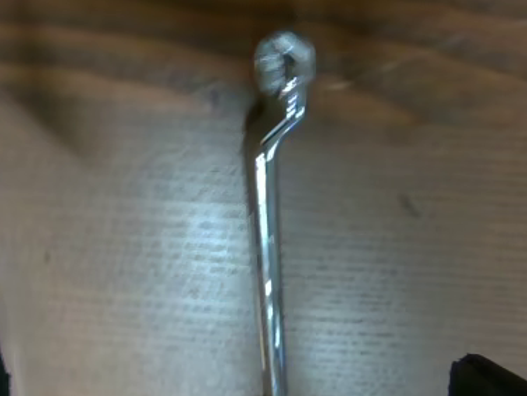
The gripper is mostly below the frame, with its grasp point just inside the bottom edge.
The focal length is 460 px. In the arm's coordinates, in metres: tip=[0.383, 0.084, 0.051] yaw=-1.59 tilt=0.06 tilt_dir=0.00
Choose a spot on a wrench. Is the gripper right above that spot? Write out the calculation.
Wrench: at (267, 244)
Spot straight below the gripper: (228, 245)
Error right in the image ≈ 0.013 m
Error up in the image ≈ 0.001 m
Image right, in the arm's axes = (cos(yaw), sin(yaw)) = (cos(-1.59), sin(-1.59)) = (-0.019, -1.000)
Image up, in the arm's axes = (-sin(yaw), cos(yaw)) = (1.000, -0.019)
Move = error right × image right + error up × image up = 0.013 × (-0.019, -1.000) + 0.001 × (1.000, -0.019) = (0.001, -0.013) m
Target = tip + move = (0.383, 0.084) + (0.001, -0.013) = (0.384, 0.071) m
Distance to move = √(0.001² + (-0.013)²) = 0.013 m
Lined up (within 0.02 m)? 0.013 < 0.02, so yes
